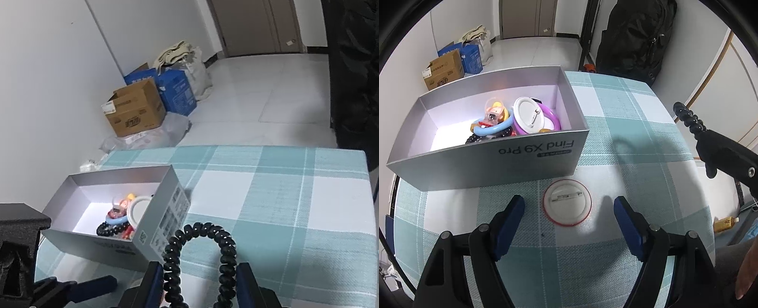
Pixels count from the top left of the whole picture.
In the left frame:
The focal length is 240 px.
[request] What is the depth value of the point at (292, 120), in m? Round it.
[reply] Estimated at 1.10 metres.
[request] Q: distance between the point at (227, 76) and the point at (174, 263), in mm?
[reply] Around 1950 millimetres, point to point.
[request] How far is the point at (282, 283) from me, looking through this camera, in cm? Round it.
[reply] Close to 16 centimetres.
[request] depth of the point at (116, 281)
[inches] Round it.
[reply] Its depth is about 8 inches.
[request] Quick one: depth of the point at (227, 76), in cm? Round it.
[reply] The point at (227, 76) sits about 190 centimetres away.
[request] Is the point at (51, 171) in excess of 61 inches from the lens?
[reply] Nope
